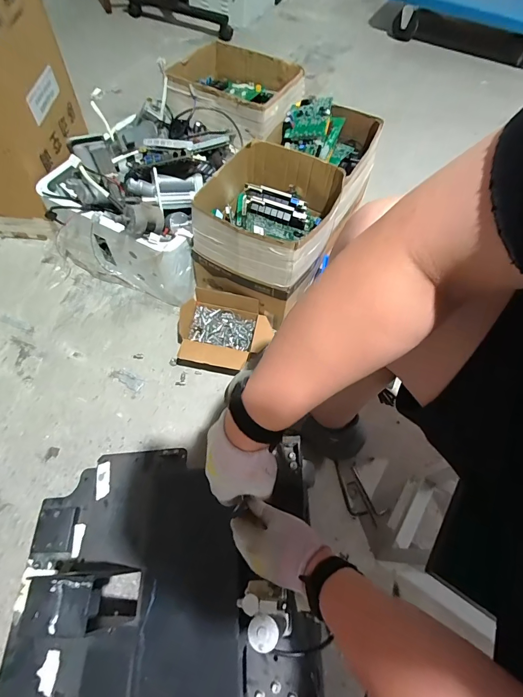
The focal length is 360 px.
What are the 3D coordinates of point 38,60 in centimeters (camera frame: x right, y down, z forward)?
(-54.3, -70.3, 86.7)

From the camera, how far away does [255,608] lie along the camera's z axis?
0.397 metres

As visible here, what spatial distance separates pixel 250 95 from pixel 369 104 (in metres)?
0.672

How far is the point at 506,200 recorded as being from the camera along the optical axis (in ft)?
0.626

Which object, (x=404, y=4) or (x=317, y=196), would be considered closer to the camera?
(x=317, y=196)

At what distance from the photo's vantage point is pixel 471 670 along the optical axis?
253 mm

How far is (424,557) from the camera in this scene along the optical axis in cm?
54.2

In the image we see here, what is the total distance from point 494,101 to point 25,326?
1.699 metres

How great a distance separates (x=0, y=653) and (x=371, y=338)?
2.574 ft

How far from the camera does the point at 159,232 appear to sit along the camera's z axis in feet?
2.546

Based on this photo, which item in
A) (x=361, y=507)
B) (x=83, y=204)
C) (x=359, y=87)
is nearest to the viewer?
(x=361, y=507)

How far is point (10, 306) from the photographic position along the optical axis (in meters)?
0.896

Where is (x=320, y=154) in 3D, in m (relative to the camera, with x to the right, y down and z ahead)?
(0.150, -0.494, 0.903)

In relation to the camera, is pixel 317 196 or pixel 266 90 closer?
pixel 317 196

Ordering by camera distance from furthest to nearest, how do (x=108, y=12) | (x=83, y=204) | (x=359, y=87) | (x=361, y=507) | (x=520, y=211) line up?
(x=108, y=12) → (x=359, y=87) → (x=83, y=204) → (x=361, y=507) → (x=520, y=211)

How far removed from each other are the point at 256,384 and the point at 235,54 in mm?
1042

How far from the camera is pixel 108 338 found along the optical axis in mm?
871

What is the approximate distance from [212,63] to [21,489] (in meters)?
1.160

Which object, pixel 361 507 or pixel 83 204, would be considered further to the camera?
pixel 83 204

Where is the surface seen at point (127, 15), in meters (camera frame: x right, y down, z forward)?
(-0.603, -1.506, 1.603)

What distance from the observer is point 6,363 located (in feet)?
2.704

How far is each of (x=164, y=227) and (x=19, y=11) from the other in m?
0.586

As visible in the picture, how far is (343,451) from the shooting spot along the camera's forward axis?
0.724 m
